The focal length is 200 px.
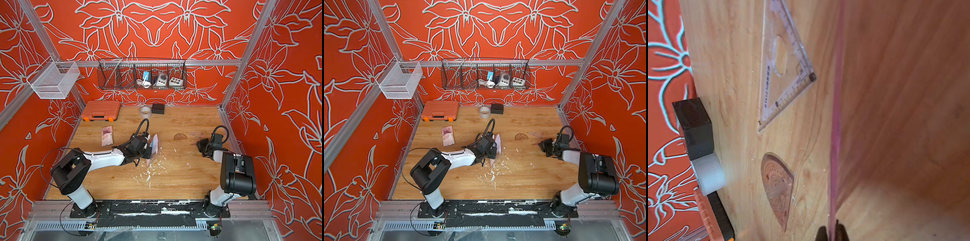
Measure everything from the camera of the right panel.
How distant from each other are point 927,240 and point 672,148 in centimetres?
62.2

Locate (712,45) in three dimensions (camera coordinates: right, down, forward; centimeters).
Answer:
(-11.5, -8.5, 25.7)

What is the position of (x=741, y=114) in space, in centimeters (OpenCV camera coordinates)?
(-7.7, -0.7, 24.1)

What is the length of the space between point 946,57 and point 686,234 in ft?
3.486

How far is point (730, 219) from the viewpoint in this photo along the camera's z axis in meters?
0.617

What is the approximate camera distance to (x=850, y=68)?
0.089 metres

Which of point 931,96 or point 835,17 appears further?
point 835,17

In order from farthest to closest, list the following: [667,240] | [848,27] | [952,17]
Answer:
[667,240] → [848,27] → [952,17]

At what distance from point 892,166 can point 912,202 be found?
0.055ft

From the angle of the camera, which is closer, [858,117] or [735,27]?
[858,117]

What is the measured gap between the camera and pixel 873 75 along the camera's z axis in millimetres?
79

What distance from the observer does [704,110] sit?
0.415m

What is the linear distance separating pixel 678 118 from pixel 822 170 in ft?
1.171

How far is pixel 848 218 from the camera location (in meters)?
0.122

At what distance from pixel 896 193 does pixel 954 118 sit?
0.141 feet

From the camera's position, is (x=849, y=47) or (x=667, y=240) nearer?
(x=849, y=47)

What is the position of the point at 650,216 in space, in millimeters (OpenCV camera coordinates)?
(-485, 278, 669)

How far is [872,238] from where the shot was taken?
0.355ft

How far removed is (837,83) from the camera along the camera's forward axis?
0.098 meters

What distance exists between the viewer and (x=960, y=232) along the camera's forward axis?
0.066 m

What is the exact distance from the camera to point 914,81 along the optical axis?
0.066 meters

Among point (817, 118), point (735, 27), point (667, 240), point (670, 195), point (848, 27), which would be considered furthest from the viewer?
point (667, 240)
